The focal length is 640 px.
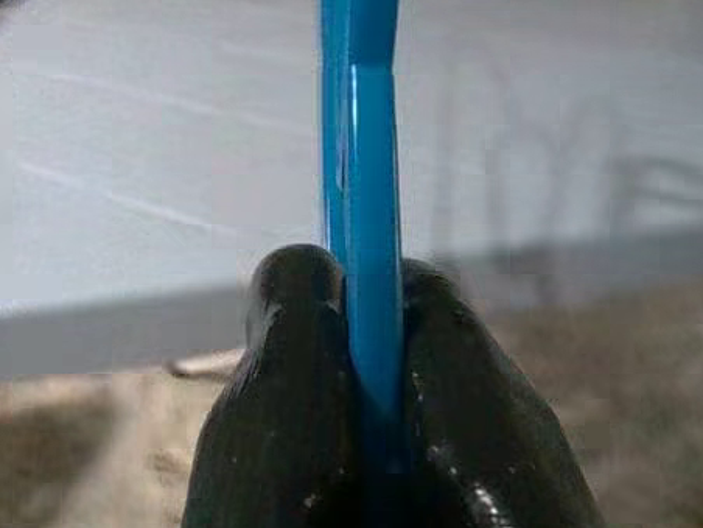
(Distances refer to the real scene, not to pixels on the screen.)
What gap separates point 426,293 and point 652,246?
0.872ft

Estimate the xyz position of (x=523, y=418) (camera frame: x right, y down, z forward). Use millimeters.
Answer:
(17, 15, 63)

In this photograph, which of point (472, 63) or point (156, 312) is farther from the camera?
point (472, 63)

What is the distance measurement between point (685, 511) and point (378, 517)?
1.074 meters

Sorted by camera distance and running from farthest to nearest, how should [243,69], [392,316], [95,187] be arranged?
1. [243,69]
2. [95,187]
3. [392,316]

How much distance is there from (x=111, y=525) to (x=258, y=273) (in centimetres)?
98.0

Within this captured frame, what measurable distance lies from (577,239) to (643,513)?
0.832m

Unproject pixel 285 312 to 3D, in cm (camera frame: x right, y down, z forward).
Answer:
(-0.8, 0.6, 7.3)

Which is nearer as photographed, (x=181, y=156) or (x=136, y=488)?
(x=181, y=156)

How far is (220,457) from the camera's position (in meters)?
0.060

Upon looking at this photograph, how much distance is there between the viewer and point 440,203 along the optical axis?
310mm

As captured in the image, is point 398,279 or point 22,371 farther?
point 22,371

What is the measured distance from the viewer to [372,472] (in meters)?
0.067

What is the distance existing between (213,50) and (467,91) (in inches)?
8.18

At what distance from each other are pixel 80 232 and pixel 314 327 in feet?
0.808

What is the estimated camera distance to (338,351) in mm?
69

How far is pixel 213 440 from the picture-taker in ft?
0.204

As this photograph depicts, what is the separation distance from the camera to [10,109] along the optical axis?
401 millimetres

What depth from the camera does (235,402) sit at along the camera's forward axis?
0.064 metres

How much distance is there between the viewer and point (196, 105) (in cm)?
40.7

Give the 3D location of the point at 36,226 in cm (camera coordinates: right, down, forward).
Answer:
(-14.9, -1.7, 28.8)

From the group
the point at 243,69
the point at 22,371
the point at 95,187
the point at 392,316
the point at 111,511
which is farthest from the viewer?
the point at 111,511

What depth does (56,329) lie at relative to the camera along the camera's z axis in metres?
0.249
